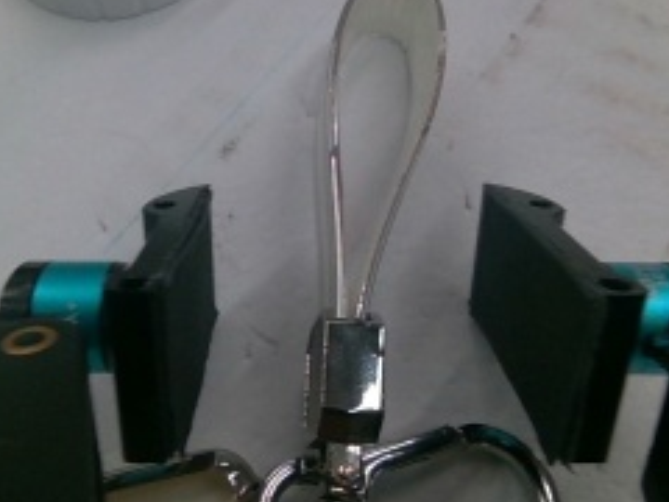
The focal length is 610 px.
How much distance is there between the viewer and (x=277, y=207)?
4.66 inches

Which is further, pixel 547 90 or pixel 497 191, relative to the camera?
pixel 547 90

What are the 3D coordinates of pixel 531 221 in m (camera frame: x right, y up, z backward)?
(0.027, 0.004, -0.085)

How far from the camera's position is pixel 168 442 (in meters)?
0.075

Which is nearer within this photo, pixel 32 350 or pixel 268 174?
pixel 32 350

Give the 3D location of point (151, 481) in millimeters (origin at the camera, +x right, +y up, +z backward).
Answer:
(-23, -29, -77)

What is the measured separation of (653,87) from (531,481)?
8.5cm

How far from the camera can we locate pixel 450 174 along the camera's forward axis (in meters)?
0.121

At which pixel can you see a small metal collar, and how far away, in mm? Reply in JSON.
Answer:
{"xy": [344, 377], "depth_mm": 84}

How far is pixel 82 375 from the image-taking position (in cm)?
6.1

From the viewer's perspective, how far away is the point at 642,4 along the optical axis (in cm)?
13.8

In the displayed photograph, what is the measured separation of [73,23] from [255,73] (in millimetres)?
47

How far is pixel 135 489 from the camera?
76mm

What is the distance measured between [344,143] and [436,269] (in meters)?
0.032

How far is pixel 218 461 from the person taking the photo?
0.078m

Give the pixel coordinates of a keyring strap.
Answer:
[380,132]

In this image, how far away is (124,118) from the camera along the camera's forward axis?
4.98 inches

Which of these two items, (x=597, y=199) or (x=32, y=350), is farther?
(x=597, y=199)
